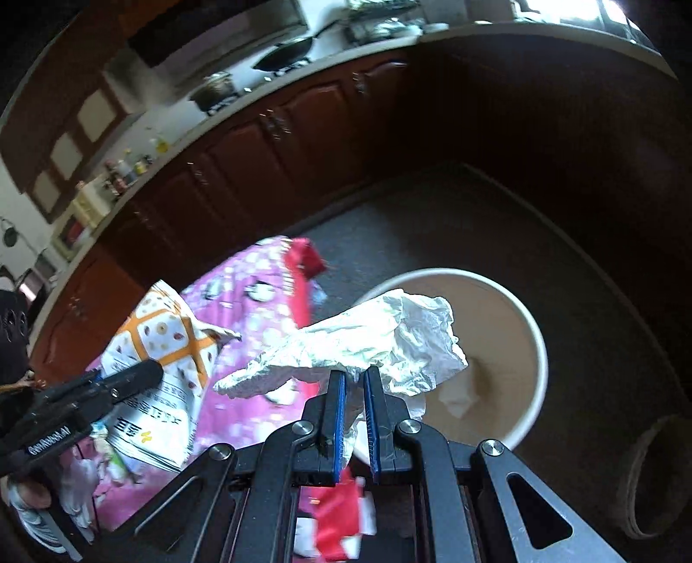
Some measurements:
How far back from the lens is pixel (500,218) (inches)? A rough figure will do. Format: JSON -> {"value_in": 37}
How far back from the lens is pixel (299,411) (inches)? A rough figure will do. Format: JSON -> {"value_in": 9}
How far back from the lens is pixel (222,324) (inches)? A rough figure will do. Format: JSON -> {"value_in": 13}
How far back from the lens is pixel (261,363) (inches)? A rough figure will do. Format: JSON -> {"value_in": 5}
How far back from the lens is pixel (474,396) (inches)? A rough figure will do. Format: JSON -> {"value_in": 17}
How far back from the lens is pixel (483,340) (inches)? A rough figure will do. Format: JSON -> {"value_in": 16}
